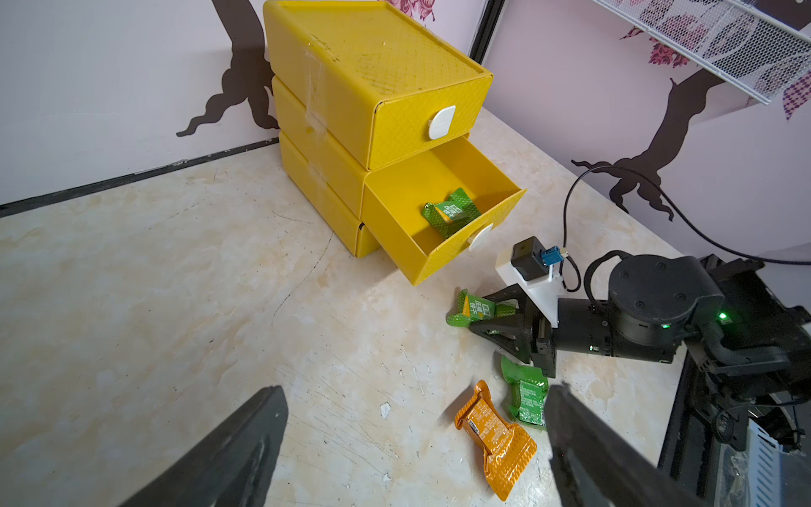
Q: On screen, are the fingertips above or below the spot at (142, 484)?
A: above
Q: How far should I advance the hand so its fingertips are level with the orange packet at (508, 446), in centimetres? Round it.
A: roughly 11 cm
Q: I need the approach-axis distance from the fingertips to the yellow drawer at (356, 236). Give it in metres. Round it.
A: roughly 0.27 m
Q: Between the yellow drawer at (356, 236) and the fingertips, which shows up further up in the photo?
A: the yellow drawer at (356, 236)
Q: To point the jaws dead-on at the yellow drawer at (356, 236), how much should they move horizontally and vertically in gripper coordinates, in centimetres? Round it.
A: left 7 cm; down 7 cm
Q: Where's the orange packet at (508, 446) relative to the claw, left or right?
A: right
